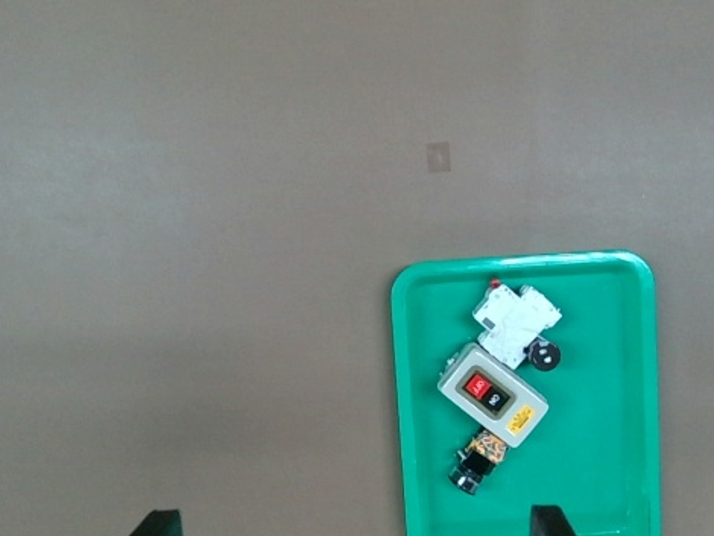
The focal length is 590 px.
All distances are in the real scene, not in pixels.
| direct distance the spot at (594,172)–the spot at (461,201) | 14 cm |
| depth of the spot at (231,501) | 63 cm |
| estimated depth of the spot at (169,240) | 62 cm |
| 3D distance between the spot at (587,448) and the spot at (614,196) | 27 cm |
| 3D dist the spot at (231,501) to the spot at (243,32) | 49 cm |
| the spot at (587,448) depth value | 60 cm |
| the spot at (614,196) depth | 59 cm |
| depth to the spot at (594,172) | 59 cm |
